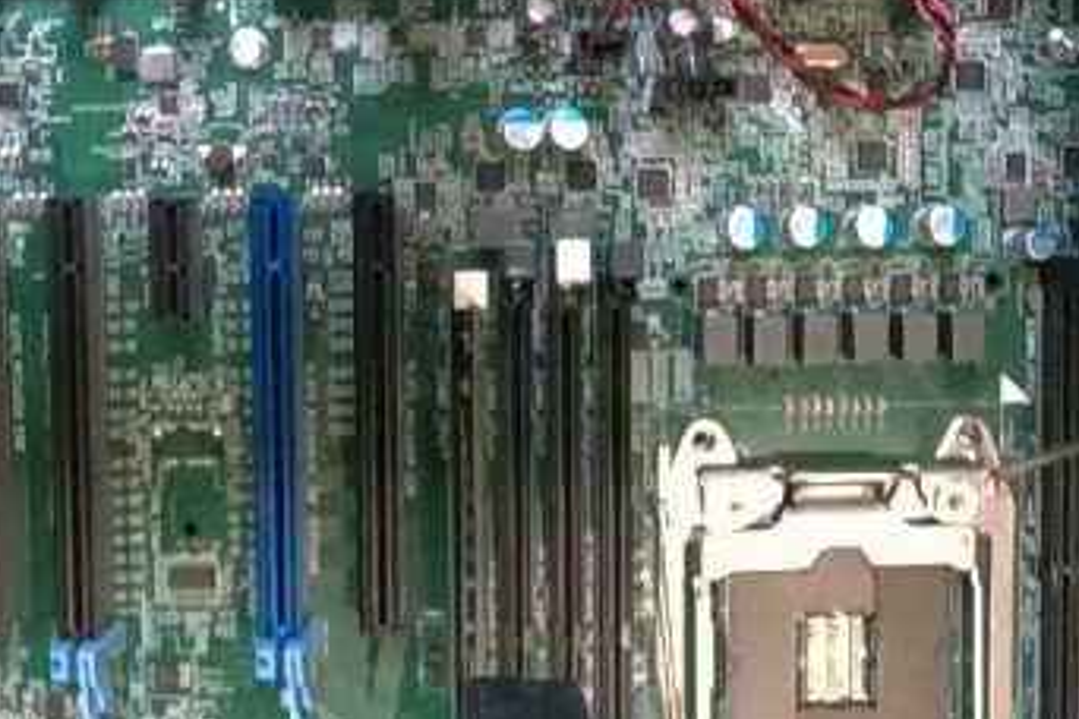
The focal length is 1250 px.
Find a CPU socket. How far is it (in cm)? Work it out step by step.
Pixel: (840, 594)
Endpoints: (664, 640), (1014, 640)
Size in the image = 1014 - 664 = 350 px
True size ≈ 7.5 cm
Depth = focal length * true size / size in the image = 1250 * 7.5 / 350 = 26.8 cm
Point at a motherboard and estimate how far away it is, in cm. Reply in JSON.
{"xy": [235, 367], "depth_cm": 25.7}
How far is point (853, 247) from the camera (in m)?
0.258
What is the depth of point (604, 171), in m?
0.257
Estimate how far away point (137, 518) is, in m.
0.257
